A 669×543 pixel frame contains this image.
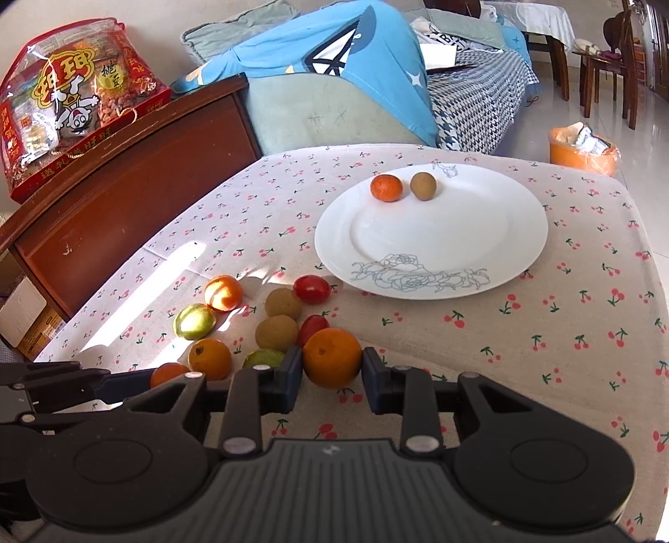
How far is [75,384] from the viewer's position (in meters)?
0.136

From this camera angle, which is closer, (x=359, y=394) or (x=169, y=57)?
(x=359, y=394)

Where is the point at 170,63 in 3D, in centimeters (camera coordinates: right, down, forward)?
(-45.7, -62.0, 64.1)

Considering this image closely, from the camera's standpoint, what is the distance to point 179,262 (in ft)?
1.104

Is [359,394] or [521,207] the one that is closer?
[359,394]

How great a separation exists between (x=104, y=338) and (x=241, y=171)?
359mm

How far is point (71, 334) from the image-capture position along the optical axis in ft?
0.970

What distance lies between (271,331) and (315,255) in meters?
0.102

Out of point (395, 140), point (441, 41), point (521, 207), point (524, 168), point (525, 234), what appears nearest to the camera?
point (525, 234)

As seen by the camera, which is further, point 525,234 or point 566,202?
point 566,202

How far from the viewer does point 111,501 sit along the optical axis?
0.108 ft

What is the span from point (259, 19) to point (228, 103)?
58.0cm

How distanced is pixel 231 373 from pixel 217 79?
0.562m

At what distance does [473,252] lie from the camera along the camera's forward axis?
221 mm

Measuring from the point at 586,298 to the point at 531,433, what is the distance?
174 millimetres

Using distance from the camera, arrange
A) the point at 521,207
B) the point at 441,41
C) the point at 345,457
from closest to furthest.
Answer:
the point at 345,457 < the point at 521,207 < the point at 441,41

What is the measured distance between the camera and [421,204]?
0.289 m

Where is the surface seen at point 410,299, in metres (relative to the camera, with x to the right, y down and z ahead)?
(0.055, 0.013, 0.208)

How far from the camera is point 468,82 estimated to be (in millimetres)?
594

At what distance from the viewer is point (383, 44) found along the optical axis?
0.304m

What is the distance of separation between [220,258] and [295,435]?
8.54 inches

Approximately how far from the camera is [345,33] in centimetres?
31.3

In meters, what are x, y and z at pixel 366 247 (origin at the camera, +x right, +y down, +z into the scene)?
(0.031, -0.029, 0.261)
